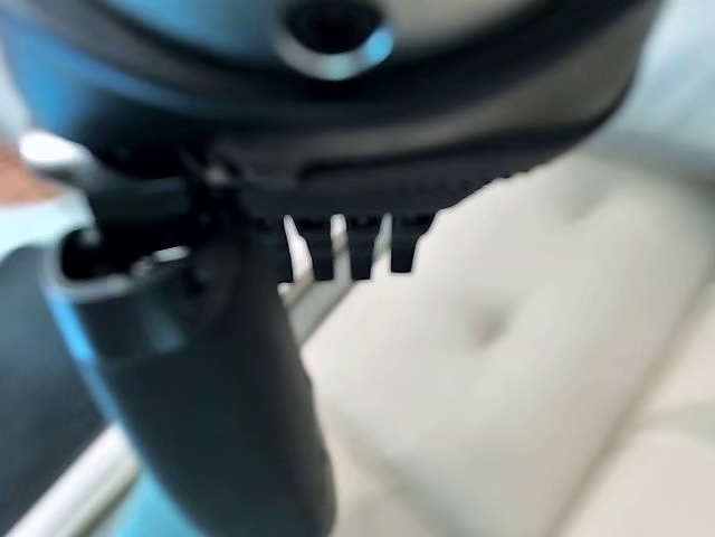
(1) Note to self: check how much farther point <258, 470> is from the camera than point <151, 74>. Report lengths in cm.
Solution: 4.2
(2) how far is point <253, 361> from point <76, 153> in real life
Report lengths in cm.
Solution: 4.9
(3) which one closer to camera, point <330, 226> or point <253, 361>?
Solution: point <253, 361>
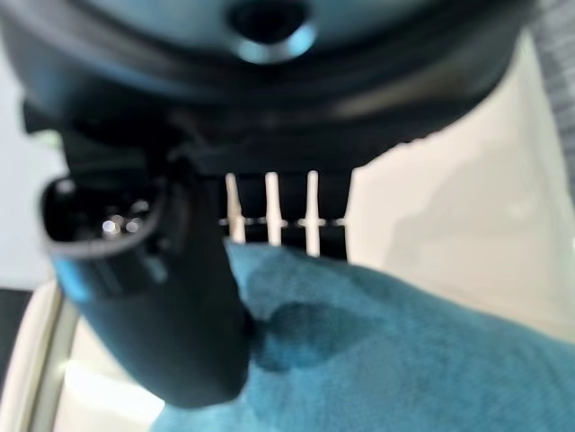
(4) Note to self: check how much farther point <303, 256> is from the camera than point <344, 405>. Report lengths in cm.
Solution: 2.8
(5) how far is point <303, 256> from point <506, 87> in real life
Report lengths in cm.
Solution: 37.4
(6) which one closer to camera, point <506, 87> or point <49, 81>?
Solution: point <49, 81>
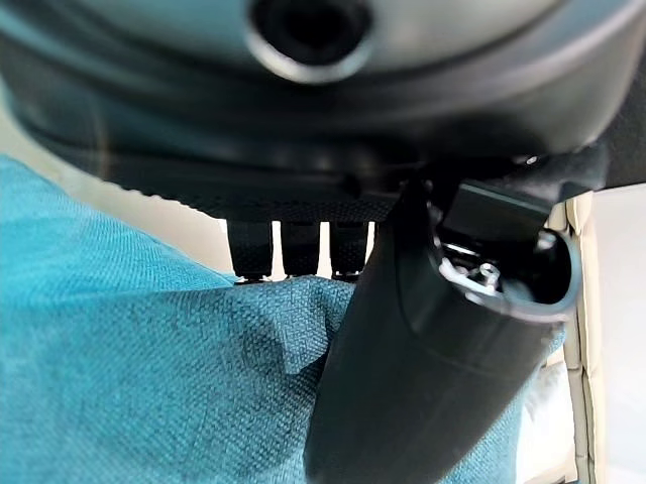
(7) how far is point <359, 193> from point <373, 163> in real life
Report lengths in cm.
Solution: 1.2
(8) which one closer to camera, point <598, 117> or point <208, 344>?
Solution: point <598, 117>
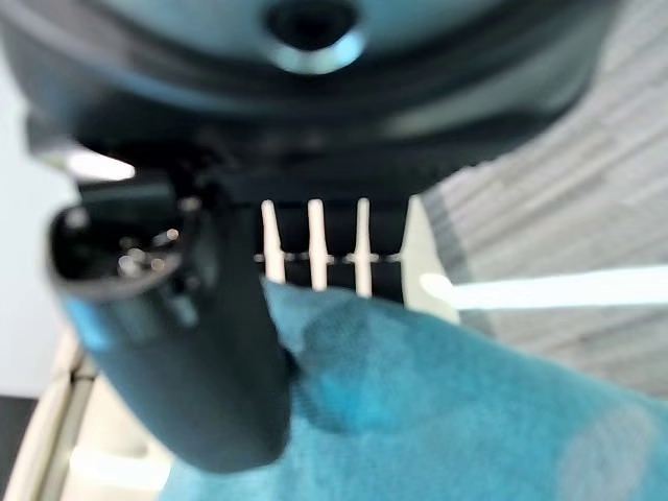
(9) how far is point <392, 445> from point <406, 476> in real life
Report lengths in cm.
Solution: 0.8
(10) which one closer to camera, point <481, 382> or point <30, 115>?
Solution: point <30, 115>
